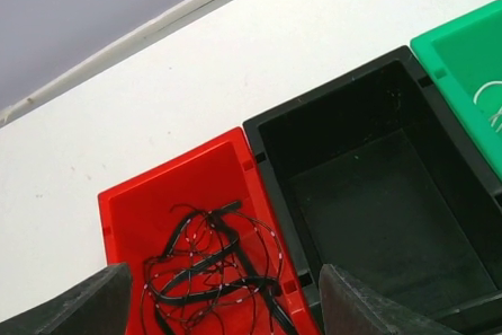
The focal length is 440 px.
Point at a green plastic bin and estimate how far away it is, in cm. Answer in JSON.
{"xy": [494, 42], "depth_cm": 28.2}
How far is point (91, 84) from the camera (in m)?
0.51
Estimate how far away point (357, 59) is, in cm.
38.7
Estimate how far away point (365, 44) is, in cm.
39.0
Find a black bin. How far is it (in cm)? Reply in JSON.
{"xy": [385, 194], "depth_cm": 32.3}
